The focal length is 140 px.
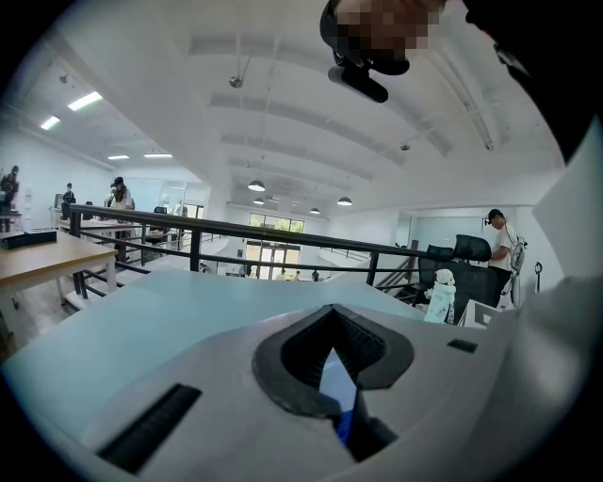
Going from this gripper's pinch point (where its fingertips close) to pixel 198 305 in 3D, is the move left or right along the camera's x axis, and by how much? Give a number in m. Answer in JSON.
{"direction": "left", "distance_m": 0.329}

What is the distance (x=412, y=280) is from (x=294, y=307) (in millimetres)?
4831

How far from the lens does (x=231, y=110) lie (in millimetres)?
2578

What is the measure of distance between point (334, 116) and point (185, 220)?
3.65 meters

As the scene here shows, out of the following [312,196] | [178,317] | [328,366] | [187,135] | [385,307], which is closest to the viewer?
[328,366]

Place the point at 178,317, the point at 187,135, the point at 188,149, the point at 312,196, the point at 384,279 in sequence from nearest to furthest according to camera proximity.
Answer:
the point at 178,317
the point at 187,135
the point at 188,149
the point at 384,279
the point at 312,196

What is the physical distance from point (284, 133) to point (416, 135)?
3.49 meters

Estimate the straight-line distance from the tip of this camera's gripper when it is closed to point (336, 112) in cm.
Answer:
383.3

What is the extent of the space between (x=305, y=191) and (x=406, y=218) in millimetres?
4480

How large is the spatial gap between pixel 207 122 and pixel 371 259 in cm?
456.6

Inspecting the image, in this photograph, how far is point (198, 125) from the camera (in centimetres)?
234.1

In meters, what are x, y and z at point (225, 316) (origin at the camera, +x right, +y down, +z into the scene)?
(-0.216, 0.238, 0.356)

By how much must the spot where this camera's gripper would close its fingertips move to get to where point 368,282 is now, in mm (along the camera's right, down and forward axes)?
(613, 369, 1049)

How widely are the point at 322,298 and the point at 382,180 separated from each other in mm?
5668

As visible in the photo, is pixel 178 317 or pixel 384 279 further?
pixel 384 279

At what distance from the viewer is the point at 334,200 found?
256.47 inches

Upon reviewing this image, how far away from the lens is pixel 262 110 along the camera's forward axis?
2.57 metres

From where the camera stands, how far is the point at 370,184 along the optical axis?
5.25m

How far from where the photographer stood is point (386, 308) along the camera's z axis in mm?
538

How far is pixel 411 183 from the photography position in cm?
371.6

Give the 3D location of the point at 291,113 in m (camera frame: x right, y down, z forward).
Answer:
(-0.182, -2.890, 2.719)

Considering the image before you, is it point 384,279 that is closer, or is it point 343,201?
point 384,279

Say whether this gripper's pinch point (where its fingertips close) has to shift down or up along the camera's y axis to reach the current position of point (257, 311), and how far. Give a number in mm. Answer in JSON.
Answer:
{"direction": "down", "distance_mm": 197}

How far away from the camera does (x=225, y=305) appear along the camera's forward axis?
0.41 m

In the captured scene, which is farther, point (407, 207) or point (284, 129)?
point (407, 207)

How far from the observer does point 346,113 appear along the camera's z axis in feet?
8.25

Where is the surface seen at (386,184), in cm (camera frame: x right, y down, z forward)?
(320.1, -187.2, 455.3)
